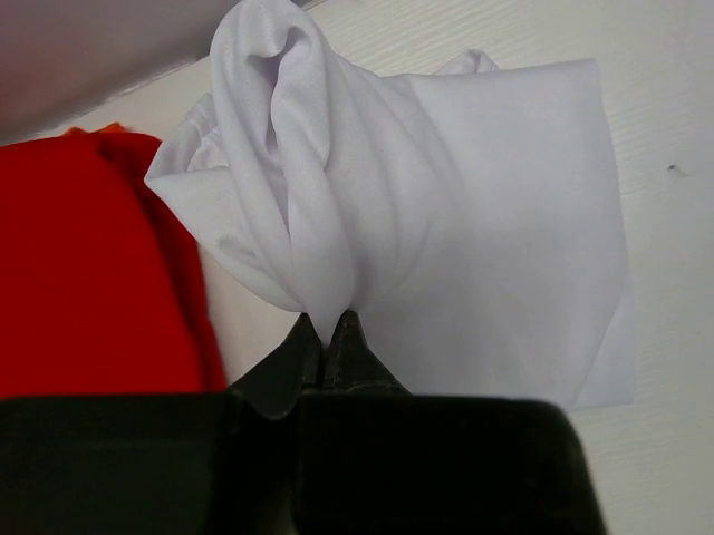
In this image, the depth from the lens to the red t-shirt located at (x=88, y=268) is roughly 245mm.
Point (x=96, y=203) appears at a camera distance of 242mm.
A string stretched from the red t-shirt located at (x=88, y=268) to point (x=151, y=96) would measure 129mm.
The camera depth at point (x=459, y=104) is 218mm.
